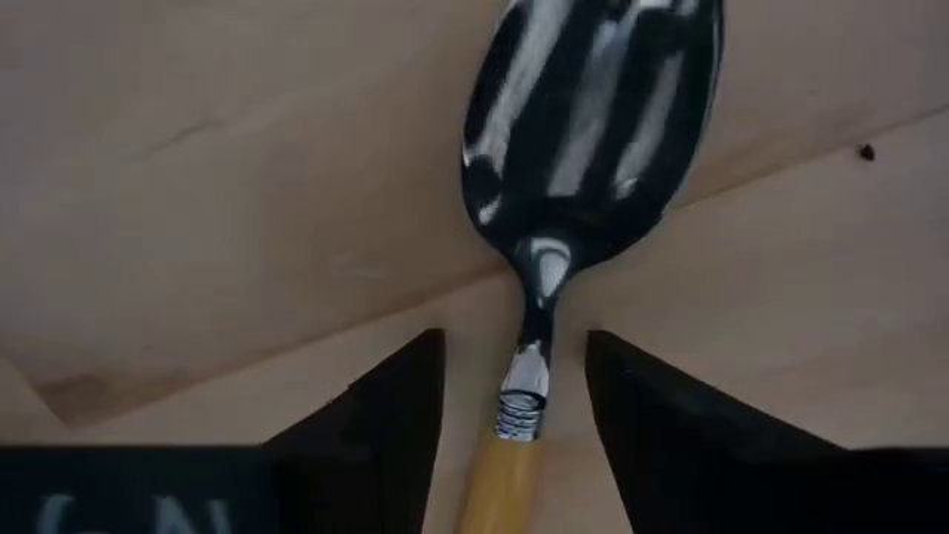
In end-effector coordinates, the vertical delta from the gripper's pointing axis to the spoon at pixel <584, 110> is 5.3cm up.
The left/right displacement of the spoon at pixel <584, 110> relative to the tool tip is 0.8cm to the right.
